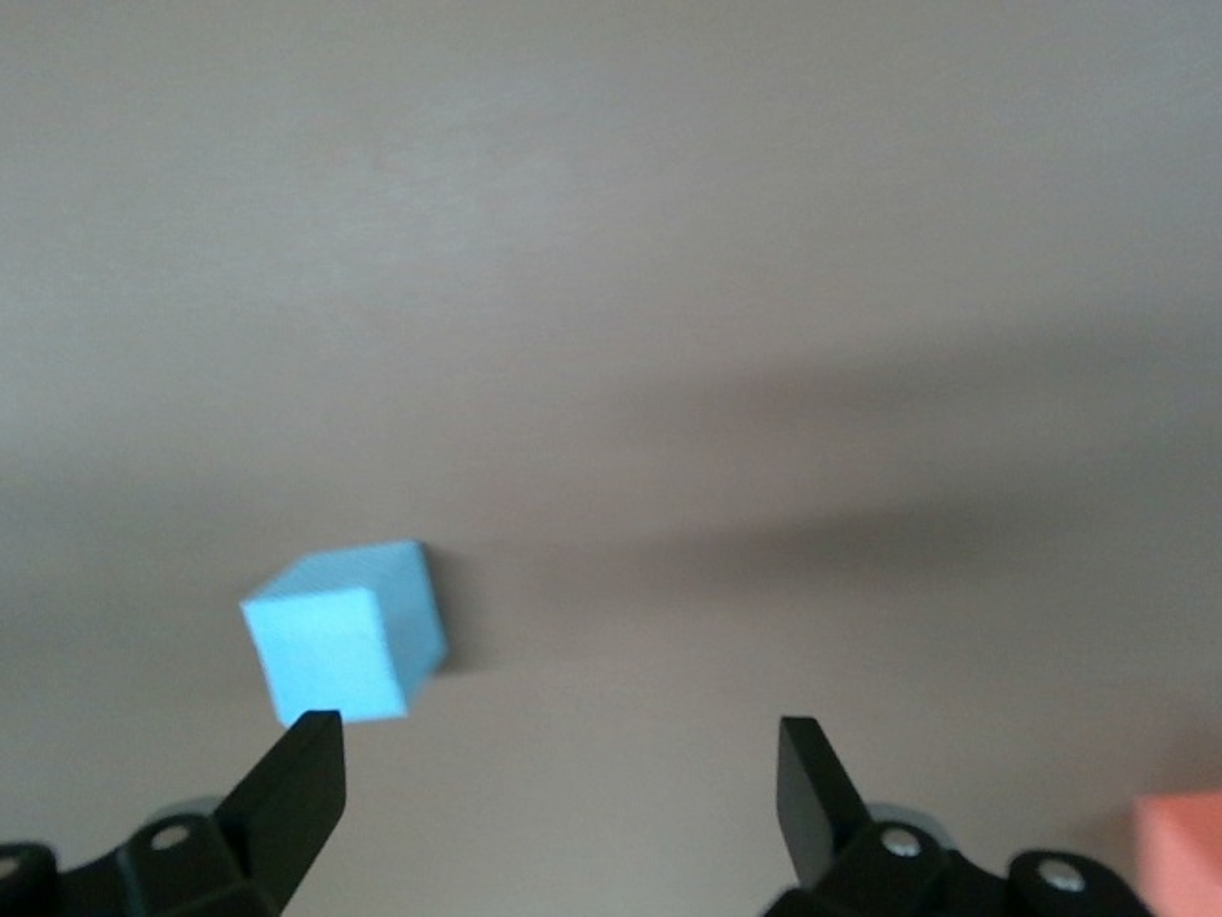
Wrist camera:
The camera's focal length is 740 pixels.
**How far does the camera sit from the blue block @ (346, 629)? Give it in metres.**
0.315 metres

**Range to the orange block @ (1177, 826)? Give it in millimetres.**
349 millimetres

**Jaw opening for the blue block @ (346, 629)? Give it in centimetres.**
8.2 centimetres

